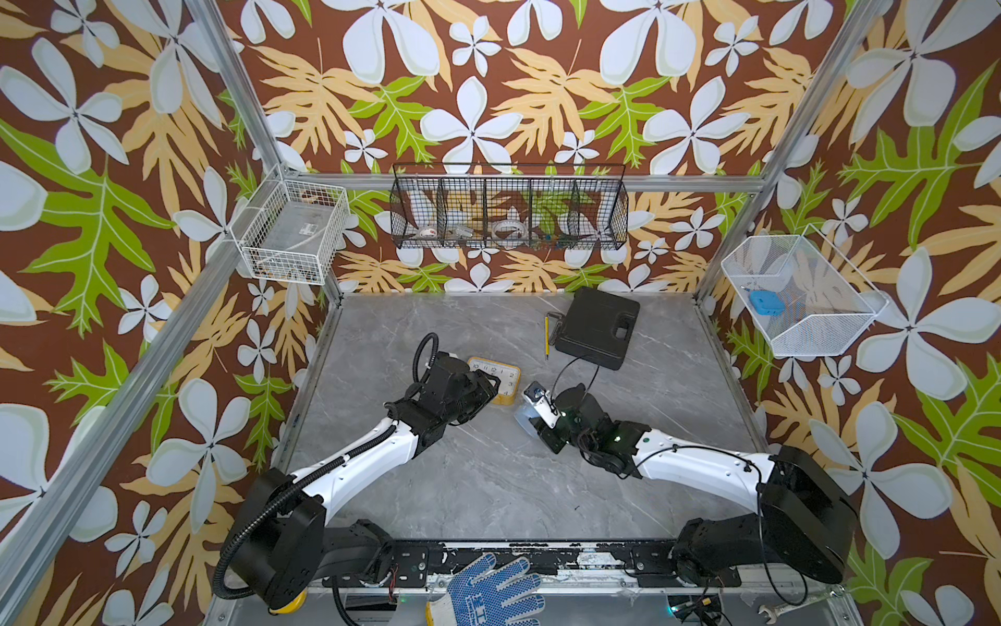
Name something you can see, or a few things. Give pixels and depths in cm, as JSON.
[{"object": "blue object in basket", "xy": [765, 302], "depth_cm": 84.9}, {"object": "black plastic tool case", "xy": [596, 327], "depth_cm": 106.9}, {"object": "black wire basket", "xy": [486, 205], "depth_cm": 98.2}, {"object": "yellow pencil", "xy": [547, 324], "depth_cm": 115.2}]
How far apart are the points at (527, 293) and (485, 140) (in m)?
0.510
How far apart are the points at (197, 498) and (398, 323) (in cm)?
61.8
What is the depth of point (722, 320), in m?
1.173
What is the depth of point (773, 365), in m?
0.938
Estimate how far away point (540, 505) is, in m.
0.834
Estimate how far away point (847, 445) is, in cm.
73.1
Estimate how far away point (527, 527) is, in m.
0.808
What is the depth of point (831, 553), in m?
0.421
